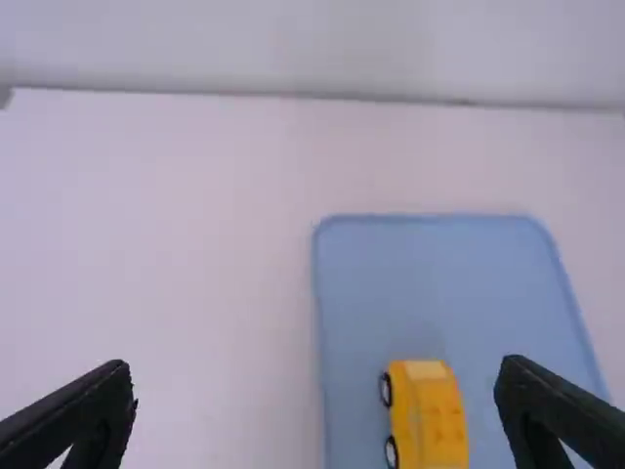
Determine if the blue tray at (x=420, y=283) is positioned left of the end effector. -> no
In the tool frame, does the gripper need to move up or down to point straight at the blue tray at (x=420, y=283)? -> The gripper should go down.
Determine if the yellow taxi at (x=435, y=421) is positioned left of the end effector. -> no
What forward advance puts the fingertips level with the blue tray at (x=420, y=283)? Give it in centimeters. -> It's 26.0 cm.
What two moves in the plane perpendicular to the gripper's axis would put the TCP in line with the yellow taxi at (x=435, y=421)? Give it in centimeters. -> It's 8.3 cm right and 15.8 cm down.
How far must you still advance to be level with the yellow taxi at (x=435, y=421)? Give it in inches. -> 4.5 in or so.
